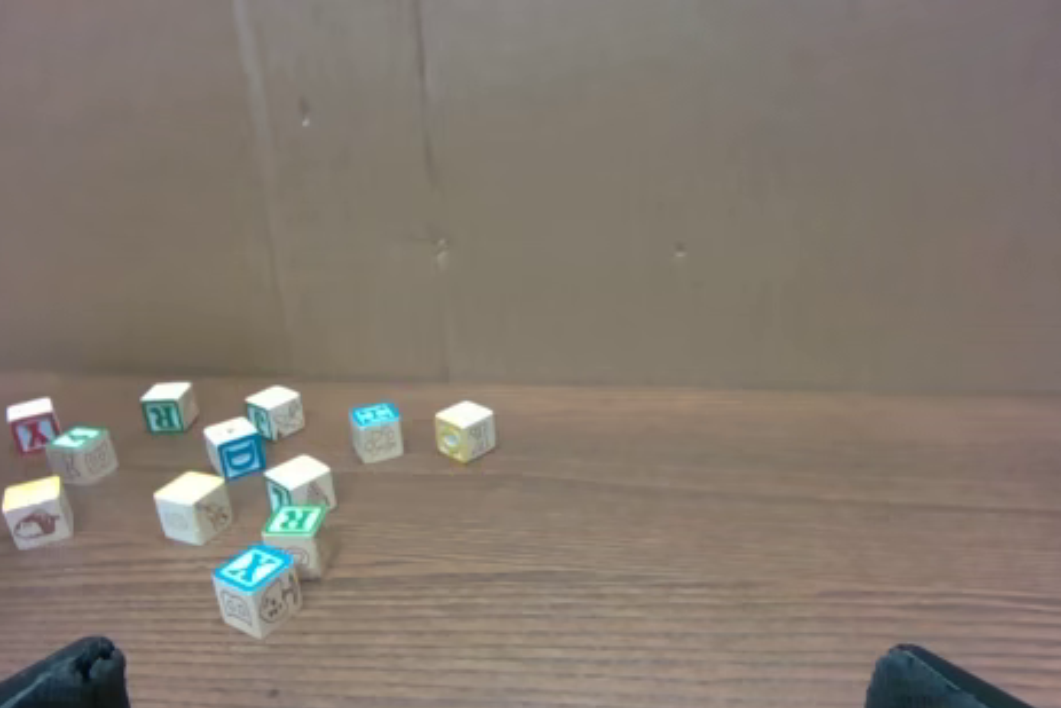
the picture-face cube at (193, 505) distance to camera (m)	0.433
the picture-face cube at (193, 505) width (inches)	1.6
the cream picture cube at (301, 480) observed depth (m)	0.452
